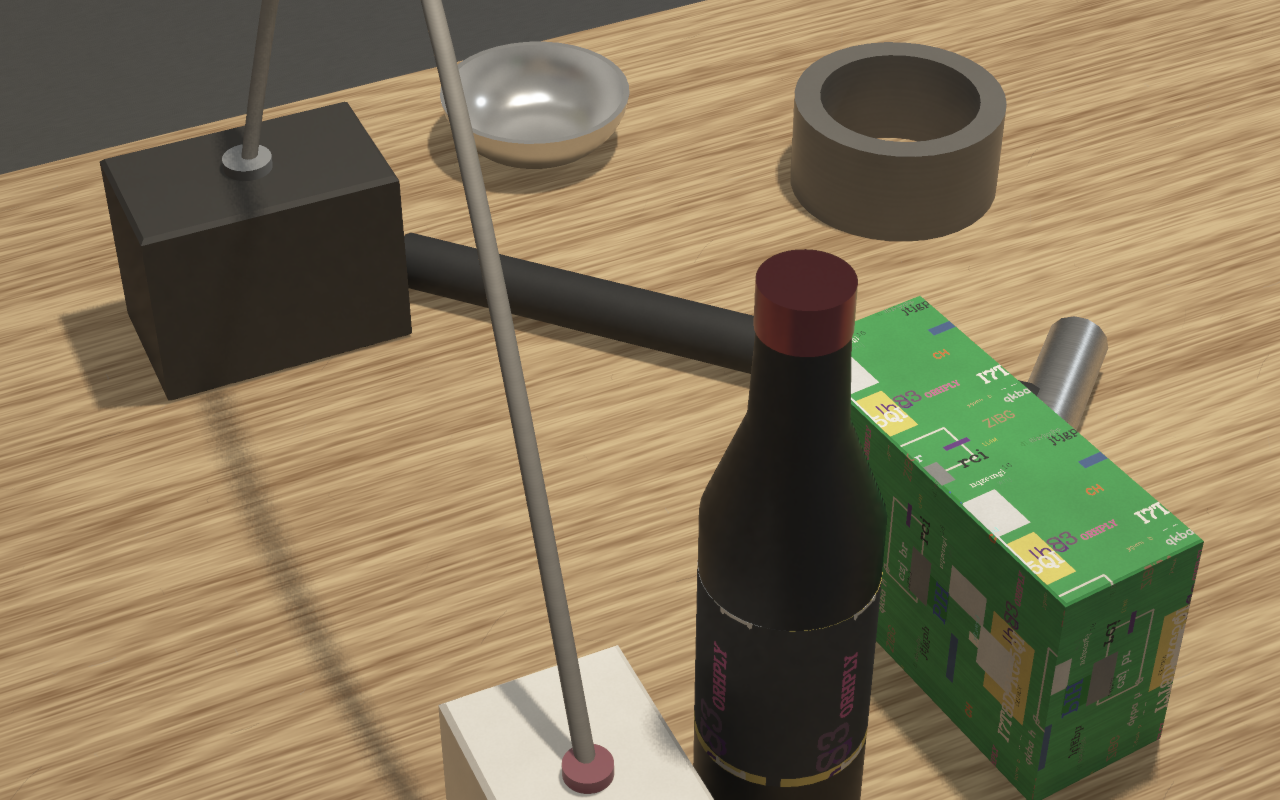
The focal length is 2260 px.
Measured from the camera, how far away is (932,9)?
1.228m

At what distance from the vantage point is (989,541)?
768mm

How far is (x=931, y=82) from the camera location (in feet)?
3.627

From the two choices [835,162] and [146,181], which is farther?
[835,162]

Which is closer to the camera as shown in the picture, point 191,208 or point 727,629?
point 727,629

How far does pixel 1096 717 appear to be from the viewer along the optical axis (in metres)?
0.793

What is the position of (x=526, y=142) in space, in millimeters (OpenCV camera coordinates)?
(-54, -122, 1074)

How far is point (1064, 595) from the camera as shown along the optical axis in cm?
74.3

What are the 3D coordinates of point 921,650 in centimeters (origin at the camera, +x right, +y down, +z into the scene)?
(10.4, 9.3, 83.7)

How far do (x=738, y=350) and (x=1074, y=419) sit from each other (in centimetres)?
14.6

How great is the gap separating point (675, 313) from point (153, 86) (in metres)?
1.450

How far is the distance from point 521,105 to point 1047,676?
492 millimetres

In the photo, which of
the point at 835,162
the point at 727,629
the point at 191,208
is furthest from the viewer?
the point at 835,162

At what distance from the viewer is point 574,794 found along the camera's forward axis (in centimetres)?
70.9

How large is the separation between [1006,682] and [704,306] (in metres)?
0.261

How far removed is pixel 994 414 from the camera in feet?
2.668

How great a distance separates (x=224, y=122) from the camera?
114.3 centimetres

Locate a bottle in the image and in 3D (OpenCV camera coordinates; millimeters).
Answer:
(790,557), at (46, 48, 695)
